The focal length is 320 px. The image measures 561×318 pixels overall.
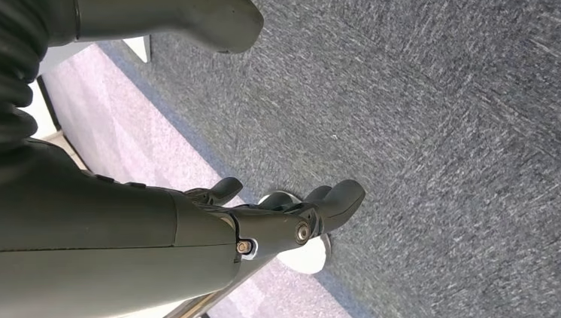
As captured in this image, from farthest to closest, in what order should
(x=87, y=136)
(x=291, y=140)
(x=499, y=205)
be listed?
1. (x=87, y=136)
2. (x=291, y=140)
3. (x=499, y=205)

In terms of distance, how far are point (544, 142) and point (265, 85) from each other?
24.77 inches

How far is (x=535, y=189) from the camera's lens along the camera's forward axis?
571 mm

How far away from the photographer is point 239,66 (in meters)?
0.95

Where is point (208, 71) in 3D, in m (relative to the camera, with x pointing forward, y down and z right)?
(1.067, -0.287, -0.238)

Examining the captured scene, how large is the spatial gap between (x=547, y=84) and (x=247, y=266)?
0.82 meters

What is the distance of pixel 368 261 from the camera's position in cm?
94.7

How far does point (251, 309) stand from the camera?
1.80 metres

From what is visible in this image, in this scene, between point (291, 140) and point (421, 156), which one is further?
point (291, 140)

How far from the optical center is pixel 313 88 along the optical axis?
805 millimetres

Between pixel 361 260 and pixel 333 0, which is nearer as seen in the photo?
pixel 333 0

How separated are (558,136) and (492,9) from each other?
0.22m

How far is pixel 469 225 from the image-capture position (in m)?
0.68

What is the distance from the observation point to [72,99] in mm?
2468

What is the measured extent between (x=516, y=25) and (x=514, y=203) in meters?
0.31

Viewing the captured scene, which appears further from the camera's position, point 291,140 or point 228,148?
point 228,148

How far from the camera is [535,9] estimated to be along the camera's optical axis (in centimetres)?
46.9

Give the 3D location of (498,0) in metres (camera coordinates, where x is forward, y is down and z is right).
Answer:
(0.491, -0.234, 0.323)

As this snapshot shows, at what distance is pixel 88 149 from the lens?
2889 mm

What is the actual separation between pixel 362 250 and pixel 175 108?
921 millimetres

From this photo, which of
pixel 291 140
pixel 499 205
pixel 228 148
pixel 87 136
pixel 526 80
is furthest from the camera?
pixel 87 136

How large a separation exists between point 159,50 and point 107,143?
1.40 meters

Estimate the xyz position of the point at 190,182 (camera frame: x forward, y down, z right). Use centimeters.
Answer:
(158.6, 11.7, -44.5)
